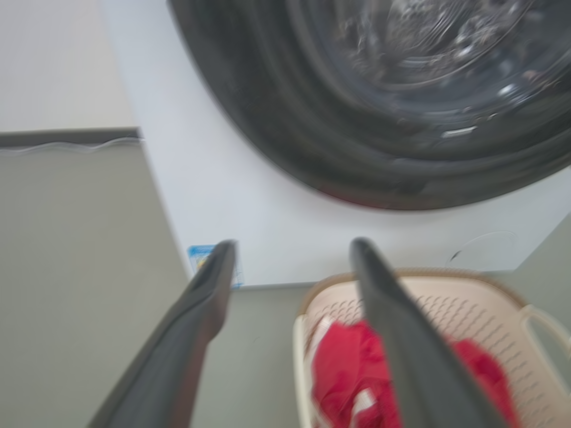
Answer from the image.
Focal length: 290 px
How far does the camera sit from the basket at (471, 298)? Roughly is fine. 0.38 m
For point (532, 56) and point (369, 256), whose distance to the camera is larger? point (532, 56)
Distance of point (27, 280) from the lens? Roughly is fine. 0.49 m
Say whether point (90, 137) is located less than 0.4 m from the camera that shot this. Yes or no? no
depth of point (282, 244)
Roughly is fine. 0.41 m
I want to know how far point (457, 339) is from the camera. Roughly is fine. 0.41 m
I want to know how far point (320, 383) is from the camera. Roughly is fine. 0.36 m
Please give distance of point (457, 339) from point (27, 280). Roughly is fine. 0.70 m
